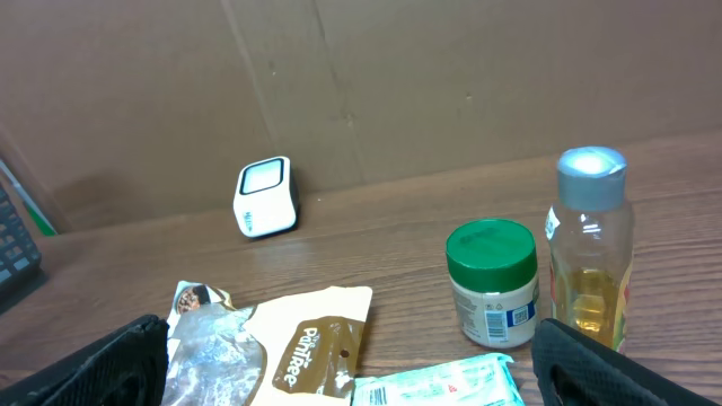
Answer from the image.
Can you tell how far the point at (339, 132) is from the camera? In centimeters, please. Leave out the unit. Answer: 61.8
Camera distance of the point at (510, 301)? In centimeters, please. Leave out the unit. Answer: 26.2
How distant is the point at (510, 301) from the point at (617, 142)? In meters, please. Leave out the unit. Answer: 0.421
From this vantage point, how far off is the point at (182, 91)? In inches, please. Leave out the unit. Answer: 25.3
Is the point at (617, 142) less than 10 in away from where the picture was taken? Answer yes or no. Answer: no
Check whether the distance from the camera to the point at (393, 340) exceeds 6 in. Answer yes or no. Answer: yes
